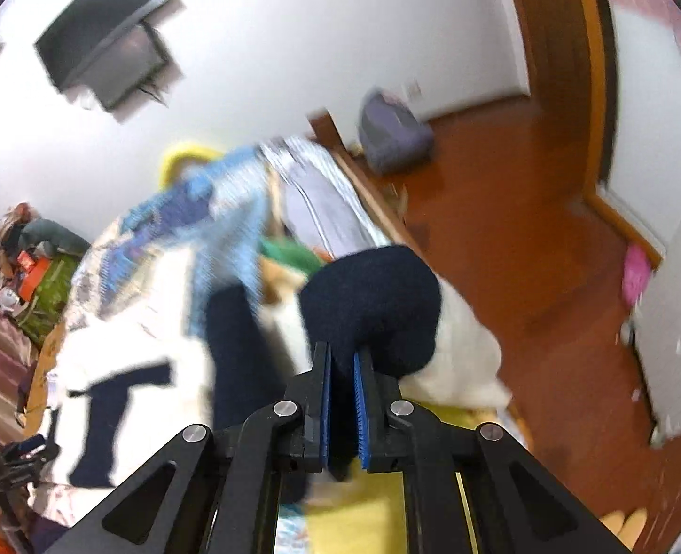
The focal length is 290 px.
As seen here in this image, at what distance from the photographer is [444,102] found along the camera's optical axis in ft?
4.72

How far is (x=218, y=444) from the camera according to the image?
0.07 m

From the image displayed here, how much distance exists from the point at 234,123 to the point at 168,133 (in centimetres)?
35.2

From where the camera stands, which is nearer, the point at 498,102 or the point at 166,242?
the point at 166,242

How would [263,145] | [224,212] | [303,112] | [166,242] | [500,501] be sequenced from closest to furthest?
[500,501] < [166,242] < [224,212] < [263,145] < [303,112]

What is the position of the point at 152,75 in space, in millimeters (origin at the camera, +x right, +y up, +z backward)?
(-872, 950, -896)

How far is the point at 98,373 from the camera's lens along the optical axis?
0.26 metres

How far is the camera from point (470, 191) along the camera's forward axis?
3.518 feet

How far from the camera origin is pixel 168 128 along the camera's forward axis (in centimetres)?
112.7

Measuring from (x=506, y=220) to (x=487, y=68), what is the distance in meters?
1.20

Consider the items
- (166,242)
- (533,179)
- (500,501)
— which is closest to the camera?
(500,501)

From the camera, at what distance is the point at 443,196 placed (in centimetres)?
110.1

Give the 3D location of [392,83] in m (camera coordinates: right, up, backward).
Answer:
(0.280, 1.041, -1.297)

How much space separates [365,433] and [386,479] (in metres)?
0.12

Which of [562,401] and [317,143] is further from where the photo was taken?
[317,143]

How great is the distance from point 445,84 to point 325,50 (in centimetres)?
73.0

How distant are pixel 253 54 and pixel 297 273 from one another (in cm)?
131.0

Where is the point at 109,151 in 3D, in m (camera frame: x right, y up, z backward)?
(-1.212, 0.671, -1.064)

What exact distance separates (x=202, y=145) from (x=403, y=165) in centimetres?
100.3

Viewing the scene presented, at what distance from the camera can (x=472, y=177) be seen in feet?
3.67

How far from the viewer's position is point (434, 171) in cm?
121.1

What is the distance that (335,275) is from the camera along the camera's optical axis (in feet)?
0.42

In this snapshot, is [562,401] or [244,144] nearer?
[562,401]
